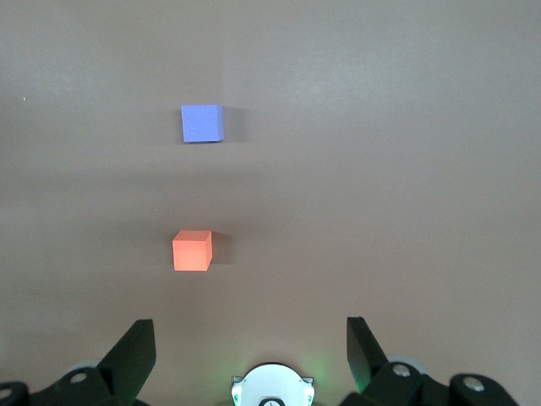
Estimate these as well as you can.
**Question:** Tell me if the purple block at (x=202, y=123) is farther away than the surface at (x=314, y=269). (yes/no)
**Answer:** no

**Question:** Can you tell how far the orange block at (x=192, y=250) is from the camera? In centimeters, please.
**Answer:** The depth is 60.5 cm.

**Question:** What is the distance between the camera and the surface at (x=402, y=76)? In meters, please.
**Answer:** I'd estimate 0.576 m.

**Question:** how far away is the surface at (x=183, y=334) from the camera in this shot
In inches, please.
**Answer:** I'd estimate 28.3 in.

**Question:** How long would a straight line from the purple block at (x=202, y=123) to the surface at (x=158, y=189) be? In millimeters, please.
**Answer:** ~175 mm

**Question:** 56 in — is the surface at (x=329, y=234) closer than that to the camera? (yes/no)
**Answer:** yes

